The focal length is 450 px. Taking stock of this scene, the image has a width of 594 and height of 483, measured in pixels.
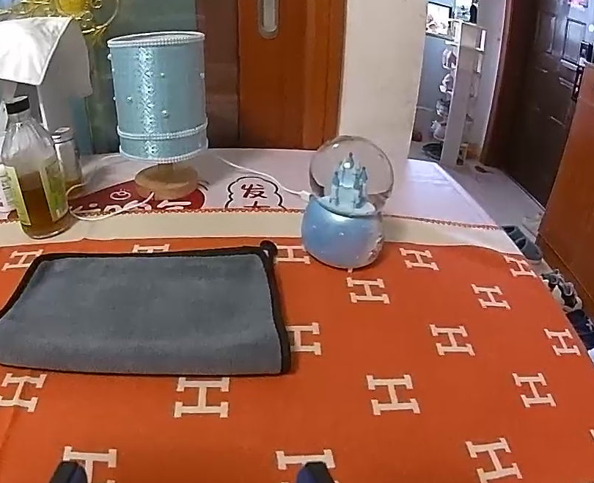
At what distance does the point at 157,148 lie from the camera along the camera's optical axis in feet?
1.99

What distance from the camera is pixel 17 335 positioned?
35.5 centimetres

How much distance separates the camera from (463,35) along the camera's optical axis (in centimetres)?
274.3

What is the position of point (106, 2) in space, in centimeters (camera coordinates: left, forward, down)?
(30.8, 69.9, -46.6)

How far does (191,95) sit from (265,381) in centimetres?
40.8

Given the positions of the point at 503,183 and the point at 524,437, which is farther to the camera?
the point at 503,183

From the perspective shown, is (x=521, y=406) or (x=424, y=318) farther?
(x=424, y=318)

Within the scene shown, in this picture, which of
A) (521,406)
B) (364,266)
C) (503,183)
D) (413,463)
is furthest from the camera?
(503,183)

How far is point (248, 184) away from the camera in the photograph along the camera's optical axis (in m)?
0.72

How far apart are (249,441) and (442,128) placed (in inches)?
126.62

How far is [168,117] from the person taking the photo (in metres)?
0.59

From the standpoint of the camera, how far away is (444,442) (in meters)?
0.35

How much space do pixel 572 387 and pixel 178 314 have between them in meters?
0.45

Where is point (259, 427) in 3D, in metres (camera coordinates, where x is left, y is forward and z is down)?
(0.028, 0.342, 0.150)

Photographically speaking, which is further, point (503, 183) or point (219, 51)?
point (503, 183)

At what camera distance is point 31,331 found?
1.204 ft

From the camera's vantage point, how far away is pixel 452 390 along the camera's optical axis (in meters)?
0.40

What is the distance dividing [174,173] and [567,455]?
2.118 feet

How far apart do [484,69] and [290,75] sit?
2.72m

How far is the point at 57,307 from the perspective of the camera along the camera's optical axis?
1.360ft

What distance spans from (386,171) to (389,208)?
0.20 metres

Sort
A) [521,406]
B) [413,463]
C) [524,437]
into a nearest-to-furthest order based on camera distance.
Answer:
[413,463] → [524,437] → [521,406]

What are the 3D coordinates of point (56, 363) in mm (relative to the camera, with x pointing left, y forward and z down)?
(217, 354, 106)
